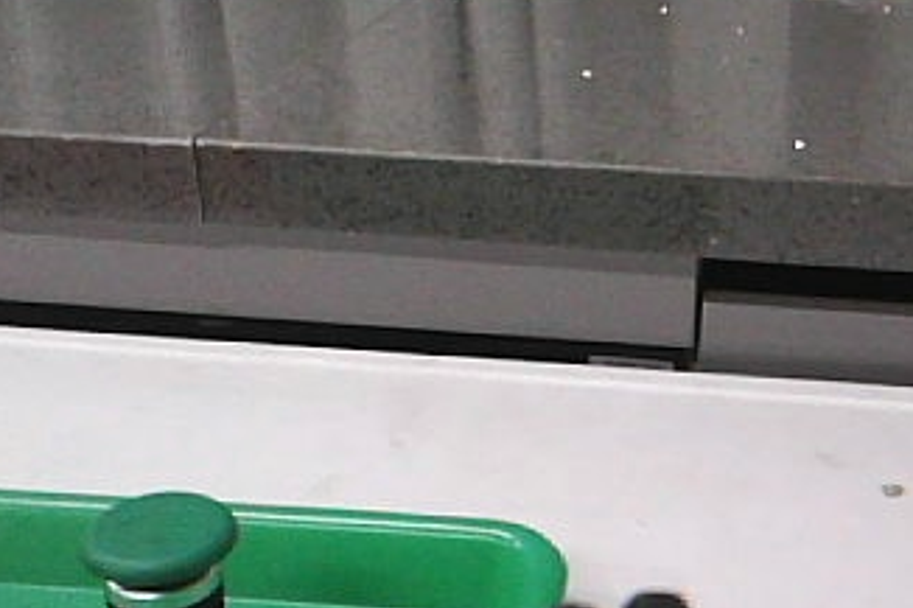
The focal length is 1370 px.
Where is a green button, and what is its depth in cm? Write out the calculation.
Pixel: (155, 542)
Edge pixels: (85, 542), (233, 542)
Span in pixels = 233 - 85 = 148 px
Physical span ~ 3.7 cm
Depth = focal length * physical span / span in pixels = 1370 * 3.7 / 148 = 34.2 cm
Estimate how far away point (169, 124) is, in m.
0.640
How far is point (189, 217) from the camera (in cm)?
62.9
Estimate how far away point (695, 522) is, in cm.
51.7
